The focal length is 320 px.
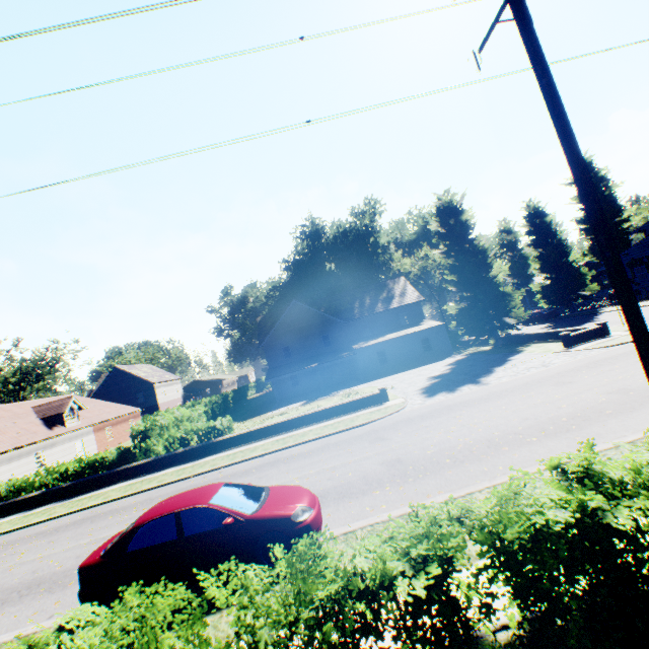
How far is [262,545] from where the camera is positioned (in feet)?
21.1

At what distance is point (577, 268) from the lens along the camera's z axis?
130 ft

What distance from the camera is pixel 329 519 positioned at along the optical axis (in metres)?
7.91

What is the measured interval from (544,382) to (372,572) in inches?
568

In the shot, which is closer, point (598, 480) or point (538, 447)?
point (598, 480)

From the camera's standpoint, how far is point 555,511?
10.4 ft

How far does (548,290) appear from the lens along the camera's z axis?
1655 inches

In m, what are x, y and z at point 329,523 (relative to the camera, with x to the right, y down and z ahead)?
(0.11, 4.74, 7.73)

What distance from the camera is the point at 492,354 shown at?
26797mm

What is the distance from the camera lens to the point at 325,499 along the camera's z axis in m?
9.05

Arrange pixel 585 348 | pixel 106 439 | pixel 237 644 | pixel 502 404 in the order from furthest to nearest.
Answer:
pixel 106 439 > pixel 585 348 > pixel 502 404 > pixel 237 644

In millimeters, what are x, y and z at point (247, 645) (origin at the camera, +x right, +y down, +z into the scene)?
(-709, 2971, 3004)

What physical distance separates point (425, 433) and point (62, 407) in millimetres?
38355

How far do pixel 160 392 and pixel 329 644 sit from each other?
193ft

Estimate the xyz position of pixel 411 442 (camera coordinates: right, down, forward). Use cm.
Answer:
(309, 420, 1155)

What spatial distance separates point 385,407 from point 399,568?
15.3 m

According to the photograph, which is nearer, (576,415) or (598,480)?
(598,480)

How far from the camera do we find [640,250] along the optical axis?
35.8 meters

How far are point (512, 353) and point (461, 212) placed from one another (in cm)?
1442

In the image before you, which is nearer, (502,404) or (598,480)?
(598,480)

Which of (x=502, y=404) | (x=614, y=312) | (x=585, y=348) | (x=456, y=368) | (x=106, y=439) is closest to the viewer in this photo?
(x=502, y=404)

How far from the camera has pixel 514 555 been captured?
3.16 meters

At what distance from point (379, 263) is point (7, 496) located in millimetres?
49355
